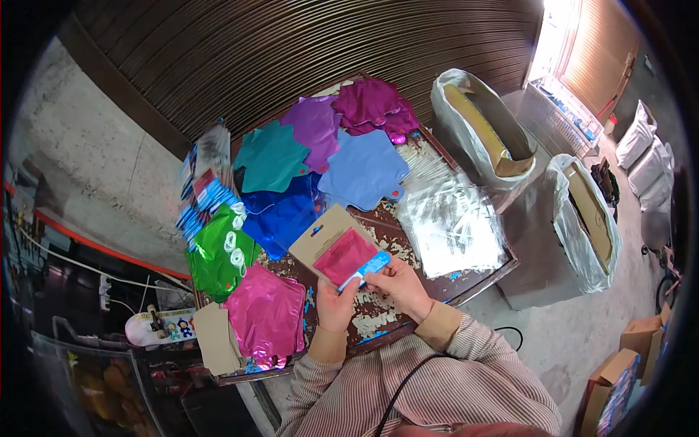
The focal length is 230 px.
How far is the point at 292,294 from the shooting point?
19.55 inches

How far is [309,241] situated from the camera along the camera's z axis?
0.366m

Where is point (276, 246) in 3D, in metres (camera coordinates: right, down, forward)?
(-0.176, 0.075, 0.564)

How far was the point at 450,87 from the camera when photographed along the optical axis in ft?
2.418

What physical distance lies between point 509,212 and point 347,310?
2.386ft

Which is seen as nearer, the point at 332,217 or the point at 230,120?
the point at 332,217

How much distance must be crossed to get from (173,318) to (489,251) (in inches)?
52.86

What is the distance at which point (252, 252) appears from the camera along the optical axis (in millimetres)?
579

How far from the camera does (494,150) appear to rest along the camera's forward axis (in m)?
0.619

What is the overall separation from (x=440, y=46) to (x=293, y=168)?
1.047 m

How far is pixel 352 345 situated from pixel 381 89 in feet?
2.517

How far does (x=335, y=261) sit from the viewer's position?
1.252ft

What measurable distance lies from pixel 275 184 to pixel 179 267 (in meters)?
0.735

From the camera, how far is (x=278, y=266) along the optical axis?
1.785 feet

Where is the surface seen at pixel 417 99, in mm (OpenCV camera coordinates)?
(401, -651, 1064)

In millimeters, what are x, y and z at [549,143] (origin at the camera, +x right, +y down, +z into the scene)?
(1490, -544, 1046)

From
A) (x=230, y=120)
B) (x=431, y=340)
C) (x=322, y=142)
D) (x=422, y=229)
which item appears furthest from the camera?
(x=230, y=120)

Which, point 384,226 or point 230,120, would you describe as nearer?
point 384,226

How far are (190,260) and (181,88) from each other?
0.604 m

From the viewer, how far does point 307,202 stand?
579mm

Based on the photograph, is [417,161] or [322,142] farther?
[322,142]

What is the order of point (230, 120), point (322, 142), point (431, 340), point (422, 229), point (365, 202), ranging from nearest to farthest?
point (431, 340) < point (422, 229) < point (365, 202) < point (322, 142) < point (230, 120)

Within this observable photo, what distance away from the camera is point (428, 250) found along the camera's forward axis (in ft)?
1.530
